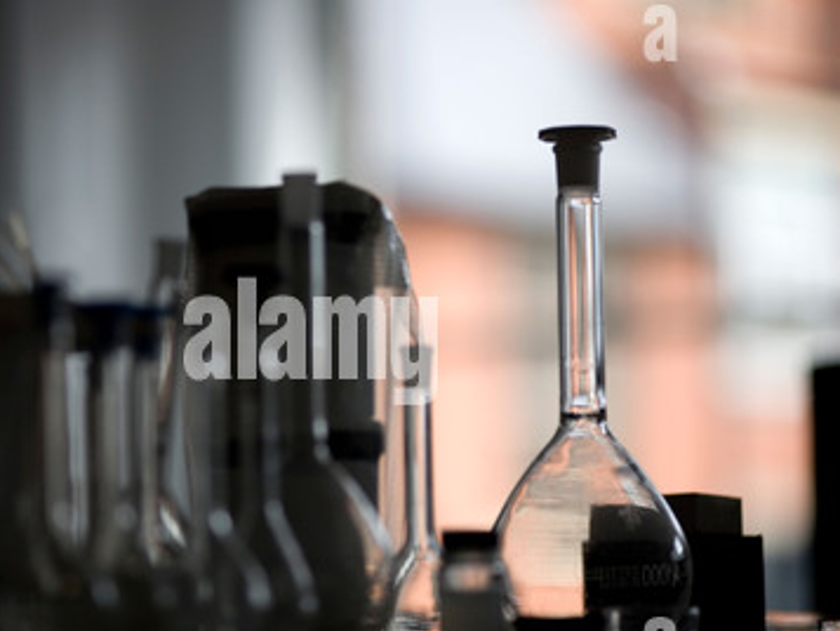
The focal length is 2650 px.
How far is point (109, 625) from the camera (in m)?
1.240
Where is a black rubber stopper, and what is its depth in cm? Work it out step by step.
Pixel: (577, 154)
Edge pixels: (575, 128), (582, 184)
Apparent size = √((582 − 575)² + (184 − 128)²) = 56 px
Physical size ≈ 3.2 cm
Distance from the camera = focal length × physical size ÷ apparent size = 2650 × 3.2 ÷ 56 = 151.4 cm
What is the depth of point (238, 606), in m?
1.255
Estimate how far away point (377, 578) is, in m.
1.309
